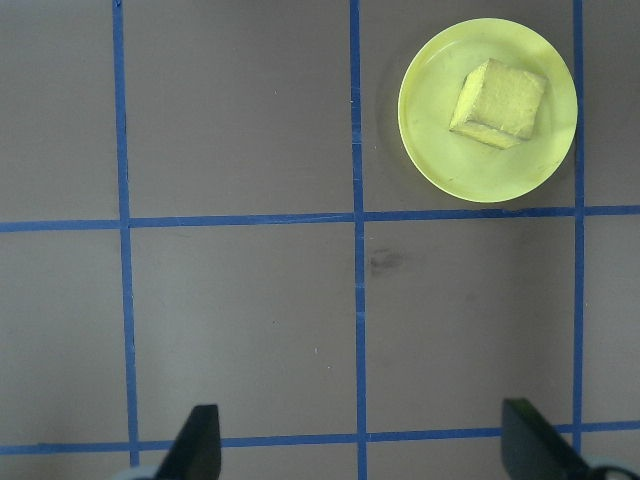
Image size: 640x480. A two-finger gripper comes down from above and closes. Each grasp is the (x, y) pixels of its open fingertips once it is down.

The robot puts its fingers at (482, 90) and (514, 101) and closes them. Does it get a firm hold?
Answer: No

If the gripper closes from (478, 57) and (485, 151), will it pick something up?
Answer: Yes

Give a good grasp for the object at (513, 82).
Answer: [[475, 149], [504, 60]]

